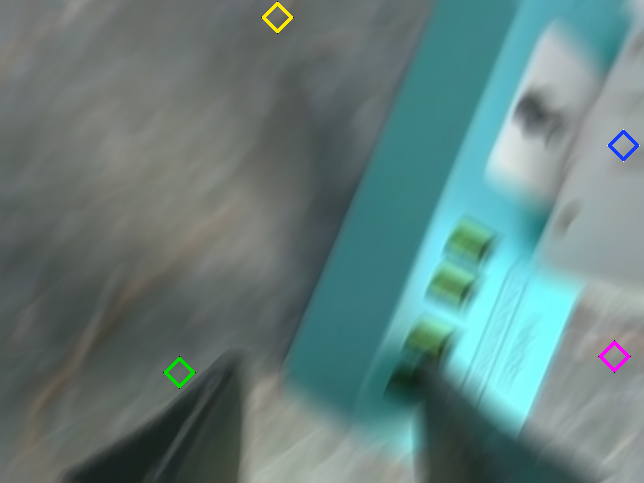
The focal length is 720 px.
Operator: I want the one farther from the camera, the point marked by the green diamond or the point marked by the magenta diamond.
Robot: point marked by the magenta diamond
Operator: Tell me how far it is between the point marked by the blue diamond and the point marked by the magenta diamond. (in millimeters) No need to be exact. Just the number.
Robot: 109
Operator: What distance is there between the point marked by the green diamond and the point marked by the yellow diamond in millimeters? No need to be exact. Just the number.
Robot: 78
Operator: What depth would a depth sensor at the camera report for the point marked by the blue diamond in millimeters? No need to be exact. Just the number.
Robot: 137
